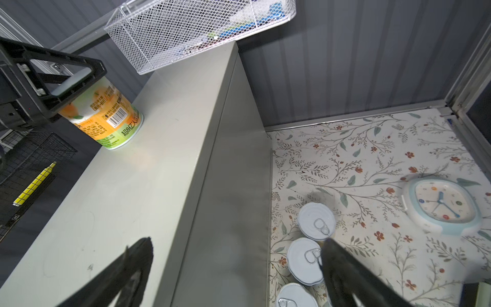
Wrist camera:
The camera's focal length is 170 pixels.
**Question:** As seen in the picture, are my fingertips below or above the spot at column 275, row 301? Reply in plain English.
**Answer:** The fingertips appear above the spot at column 275, row 301 in the picture.

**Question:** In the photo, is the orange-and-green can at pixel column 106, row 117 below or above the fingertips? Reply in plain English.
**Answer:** In the photo, the orange-and-green can at pixel column 106, row 117 is above the fingertips.

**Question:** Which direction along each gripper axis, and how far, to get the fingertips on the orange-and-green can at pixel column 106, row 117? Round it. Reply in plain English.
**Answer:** 7 inches to the left, 1 inch up and 7 inches forward, relative to the hand.

